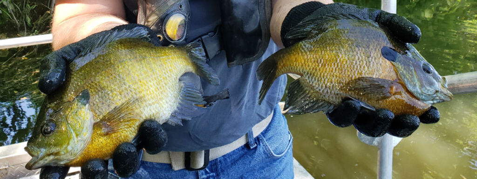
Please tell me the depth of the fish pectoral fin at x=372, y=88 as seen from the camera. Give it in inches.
22.7 in

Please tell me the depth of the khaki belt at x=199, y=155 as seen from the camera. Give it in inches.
27.2 in

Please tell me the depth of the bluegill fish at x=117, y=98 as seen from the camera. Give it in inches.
21.6 in

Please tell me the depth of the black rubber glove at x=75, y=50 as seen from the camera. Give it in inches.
22.2 in

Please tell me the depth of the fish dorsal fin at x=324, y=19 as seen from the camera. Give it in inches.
24.0 in

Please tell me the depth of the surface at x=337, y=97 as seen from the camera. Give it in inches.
23.2 in

